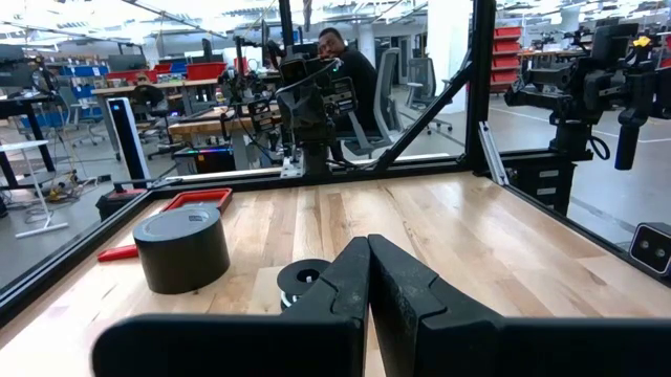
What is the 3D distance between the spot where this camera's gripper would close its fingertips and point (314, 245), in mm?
410

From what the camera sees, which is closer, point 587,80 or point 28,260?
point 587,80

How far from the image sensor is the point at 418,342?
2.41 inches

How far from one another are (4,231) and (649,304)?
13.058 ft

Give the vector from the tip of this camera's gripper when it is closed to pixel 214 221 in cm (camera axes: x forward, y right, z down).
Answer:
(32.8, -16.9, 2.0)

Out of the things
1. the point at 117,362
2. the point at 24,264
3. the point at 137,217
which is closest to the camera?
the point at 117,362

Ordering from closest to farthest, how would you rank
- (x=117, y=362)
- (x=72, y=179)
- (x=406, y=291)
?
(x=117, y=362), (x=406, y=291), (x=72, y=179)

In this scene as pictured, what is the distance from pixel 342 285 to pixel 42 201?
4220 mm

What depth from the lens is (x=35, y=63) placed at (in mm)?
3652

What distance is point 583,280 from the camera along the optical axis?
38.8 centimetres

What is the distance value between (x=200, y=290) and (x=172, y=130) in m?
2.073

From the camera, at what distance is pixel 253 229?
57.9 centimetres

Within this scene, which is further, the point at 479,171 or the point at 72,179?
the point at 72,179

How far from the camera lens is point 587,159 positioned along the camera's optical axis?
810mm

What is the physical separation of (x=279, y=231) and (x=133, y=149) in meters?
3.076

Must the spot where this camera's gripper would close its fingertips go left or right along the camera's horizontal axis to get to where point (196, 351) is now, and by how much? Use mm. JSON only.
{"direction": "left", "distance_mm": 25}

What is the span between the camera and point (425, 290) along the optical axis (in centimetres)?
6.8

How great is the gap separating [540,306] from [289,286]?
26.5cm

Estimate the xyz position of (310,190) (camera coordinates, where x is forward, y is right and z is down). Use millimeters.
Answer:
(752, -59, -3)

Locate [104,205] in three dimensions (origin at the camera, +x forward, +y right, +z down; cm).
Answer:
(213.1, -148.0, 9.2)

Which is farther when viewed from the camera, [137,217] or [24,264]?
[24,264]

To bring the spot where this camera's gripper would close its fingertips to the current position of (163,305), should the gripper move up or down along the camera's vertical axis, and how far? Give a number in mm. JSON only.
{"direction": "down", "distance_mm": 117}

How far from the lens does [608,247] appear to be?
0.442 meters

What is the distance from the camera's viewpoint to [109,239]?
0.588 m

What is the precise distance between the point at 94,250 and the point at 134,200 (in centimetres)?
19.9

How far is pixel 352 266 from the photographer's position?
8.0 cm

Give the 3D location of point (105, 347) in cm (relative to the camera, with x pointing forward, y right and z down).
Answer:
(3.6, -2.5, 1.7)
